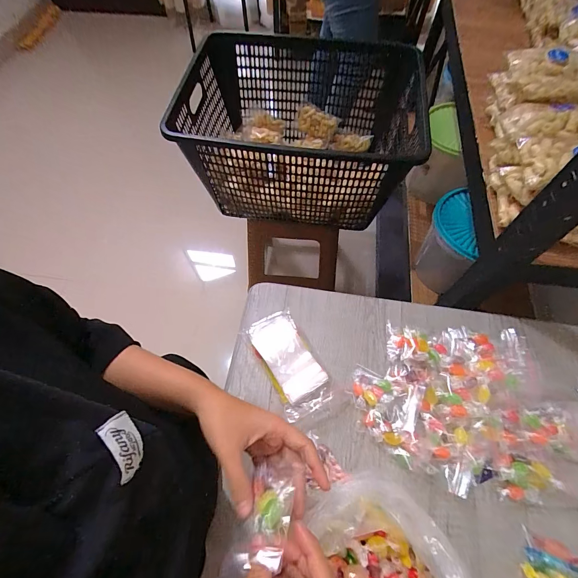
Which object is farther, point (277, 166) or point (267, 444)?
point (277, 166)

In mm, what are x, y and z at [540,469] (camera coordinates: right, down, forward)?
(305, 219, 386)

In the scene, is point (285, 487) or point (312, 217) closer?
point (285, 487)

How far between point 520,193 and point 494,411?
0.288 m

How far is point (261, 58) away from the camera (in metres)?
0.883

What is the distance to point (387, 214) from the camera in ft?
4.642

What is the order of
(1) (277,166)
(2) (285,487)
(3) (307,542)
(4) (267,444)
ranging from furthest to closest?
(1) (277,166) > (4) (267,444) > (2) (285,487) > (3) (307,542)

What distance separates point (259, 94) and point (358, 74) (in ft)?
0.988

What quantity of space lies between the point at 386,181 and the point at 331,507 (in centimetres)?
65.2

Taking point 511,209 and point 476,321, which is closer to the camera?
point 511,209

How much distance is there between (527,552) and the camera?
1.194 ft

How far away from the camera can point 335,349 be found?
487 millimetres

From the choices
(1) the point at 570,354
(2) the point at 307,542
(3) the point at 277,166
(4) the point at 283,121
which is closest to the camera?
(2) the point at 307,542

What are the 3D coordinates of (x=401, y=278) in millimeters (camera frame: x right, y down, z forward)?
(557, -51, 1574)

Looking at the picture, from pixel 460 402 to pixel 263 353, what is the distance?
0.262 m

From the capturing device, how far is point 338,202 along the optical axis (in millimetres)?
796

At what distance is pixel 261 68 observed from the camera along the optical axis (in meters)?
0.912

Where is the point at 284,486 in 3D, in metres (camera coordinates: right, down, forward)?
(-0.003, 0.163, 0.262)

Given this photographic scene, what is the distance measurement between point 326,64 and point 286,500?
1008 millimetres

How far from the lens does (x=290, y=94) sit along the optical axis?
3.166 ft

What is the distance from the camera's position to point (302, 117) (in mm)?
996

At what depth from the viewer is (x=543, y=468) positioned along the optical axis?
1.264 ft

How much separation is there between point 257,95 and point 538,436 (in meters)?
1.061
